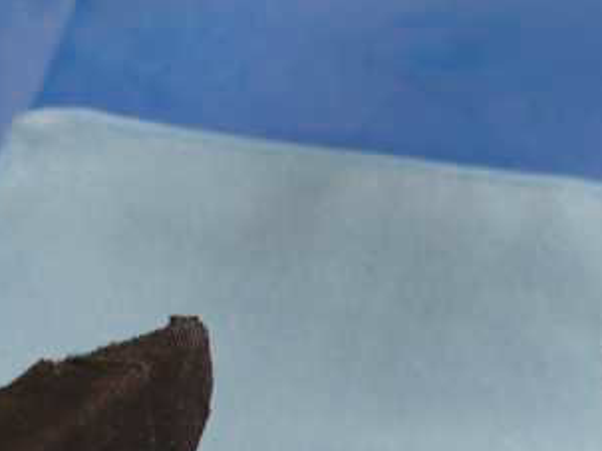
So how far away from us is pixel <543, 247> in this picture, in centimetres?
Approximately 42.0 centimetres.
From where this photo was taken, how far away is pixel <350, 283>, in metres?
Pixel <350, 283> sits about 0.415 metres away.
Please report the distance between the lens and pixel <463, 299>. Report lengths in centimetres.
Depth: 40.6 centimetres.
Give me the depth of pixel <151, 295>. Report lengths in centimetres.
I'd estimate 41.9 centimetres.
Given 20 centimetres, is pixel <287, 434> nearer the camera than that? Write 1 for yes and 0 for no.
0
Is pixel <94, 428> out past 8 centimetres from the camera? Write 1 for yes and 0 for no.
1
